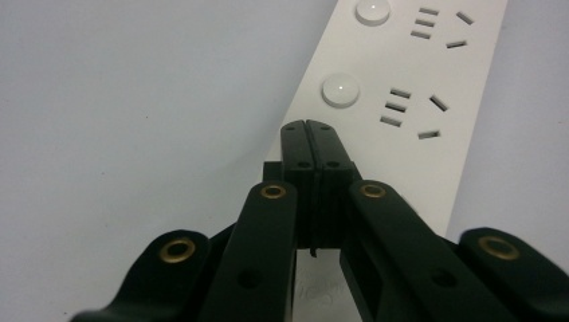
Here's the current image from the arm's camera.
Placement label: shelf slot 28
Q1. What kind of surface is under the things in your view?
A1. It's a plain, smooth, pale surface that looks whitish grey.

Q2. is pixel (554,251) further away than 9.4 centimeters from cam
Write 1 for yes and 0 for no.
A2. 1

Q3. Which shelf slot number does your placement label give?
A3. The label gives shelf slot 28.

Q4. Checking: how far is pixel (444,122) from my camera right now in centimeters? Leave out the unit.
A4. 11

Q5. Which is closer to the camera if you compare the white power strip near (409,101) and pixel (333,201)?
A5. pixel (333,201)

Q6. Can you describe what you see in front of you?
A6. My black gripper reaches in from the bottom of the view with its two fingers close together. Beyond it lies a white power strip with slotted sockets and round white buttons, running up to the top edge of the view.

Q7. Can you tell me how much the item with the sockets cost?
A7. I can't tell its price from what I see.

